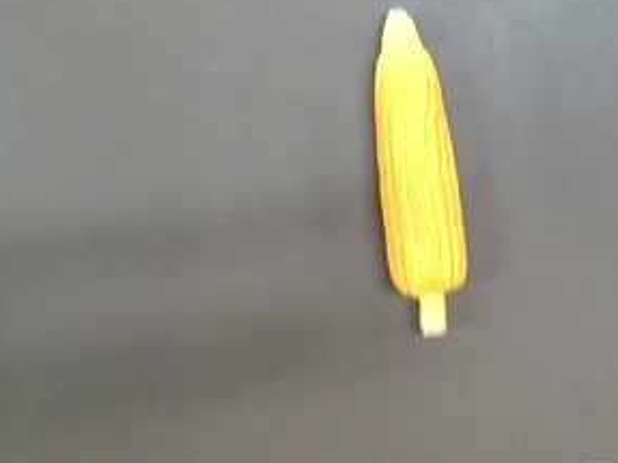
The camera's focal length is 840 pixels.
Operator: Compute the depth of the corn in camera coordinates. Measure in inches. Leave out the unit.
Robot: 20.4
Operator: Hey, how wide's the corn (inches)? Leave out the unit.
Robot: 1.9
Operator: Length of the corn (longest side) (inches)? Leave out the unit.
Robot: 8.3
